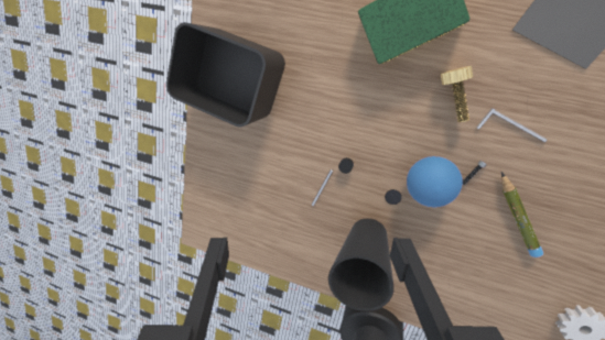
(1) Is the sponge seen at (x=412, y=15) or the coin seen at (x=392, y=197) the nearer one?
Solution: The sponge
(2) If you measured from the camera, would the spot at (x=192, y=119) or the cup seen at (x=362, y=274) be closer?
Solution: The cup seen at (x=362, y=274)
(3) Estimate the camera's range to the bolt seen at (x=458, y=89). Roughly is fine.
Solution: Around 14 inches
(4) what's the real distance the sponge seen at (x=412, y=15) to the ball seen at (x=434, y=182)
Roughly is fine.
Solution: Around 6 inches
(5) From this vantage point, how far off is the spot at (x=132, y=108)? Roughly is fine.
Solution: Around 54 inches
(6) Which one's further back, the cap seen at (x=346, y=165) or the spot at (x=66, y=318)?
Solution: The spot at (x=66, y=318)
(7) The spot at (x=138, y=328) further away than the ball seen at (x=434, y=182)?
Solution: Yep
